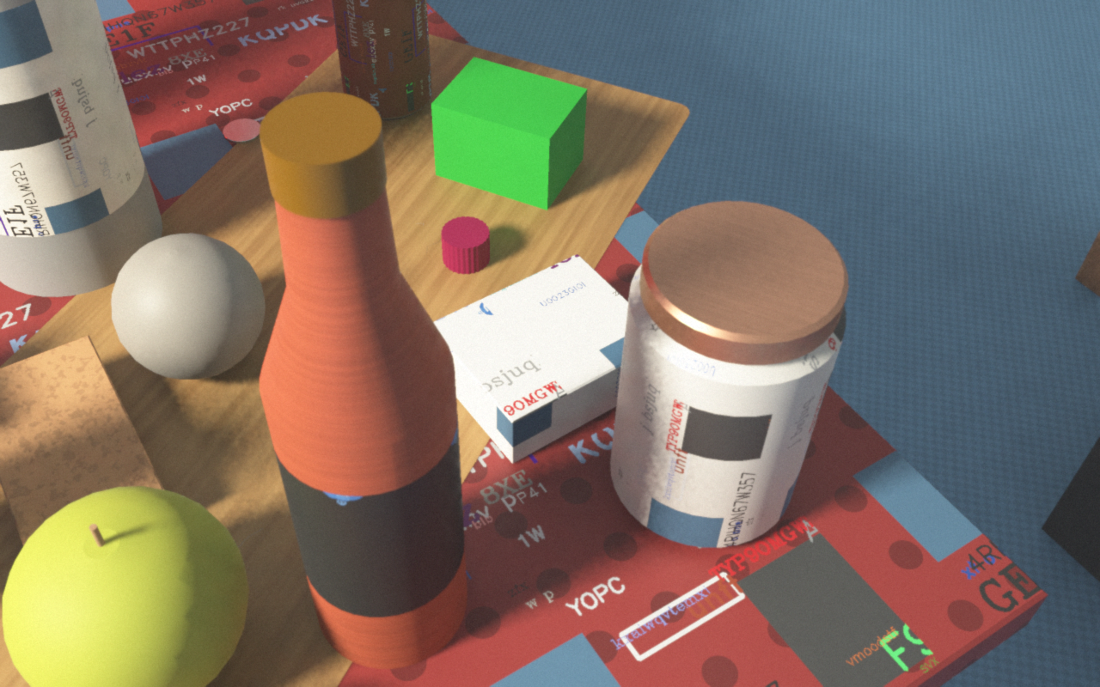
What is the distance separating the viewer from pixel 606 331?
50.8cm

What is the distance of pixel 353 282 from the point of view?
0.295 metres

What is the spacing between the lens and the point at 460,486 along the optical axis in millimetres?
384

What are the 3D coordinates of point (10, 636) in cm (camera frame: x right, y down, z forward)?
(-18.0, 9.8, 37.1)

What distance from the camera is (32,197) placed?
509 millimetres

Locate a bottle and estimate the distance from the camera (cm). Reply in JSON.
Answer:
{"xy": [360, 396], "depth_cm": 31.6}

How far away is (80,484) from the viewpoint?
452mm

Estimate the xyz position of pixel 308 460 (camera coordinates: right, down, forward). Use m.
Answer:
(-0.072, 0.035, 0.332)

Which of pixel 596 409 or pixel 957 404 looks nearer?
pixel 596 409

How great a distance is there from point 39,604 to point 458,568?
0.141 m

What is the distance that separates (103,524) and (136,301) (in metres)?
0.129

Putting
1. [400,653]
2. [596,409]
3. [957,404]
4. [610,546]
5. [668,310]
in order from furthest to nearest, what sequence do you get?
[957,404] > [596,409] > [610,546] > [400,653] > [668,310]

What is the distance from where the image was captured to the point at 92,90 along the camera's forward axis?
499mm

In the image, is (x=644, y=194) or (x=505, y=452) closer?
(x=505, y=452)

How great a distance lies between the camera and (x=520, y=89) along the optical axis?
1.980 feet

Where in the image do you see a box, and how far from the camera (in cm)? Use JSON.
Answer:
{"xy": [64, 434], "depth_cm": 46.9}

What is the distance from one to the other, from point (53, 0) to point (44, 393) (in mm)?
167

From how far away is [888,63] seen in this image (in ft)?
6.742

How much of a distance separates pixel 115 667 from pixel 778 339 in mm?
243
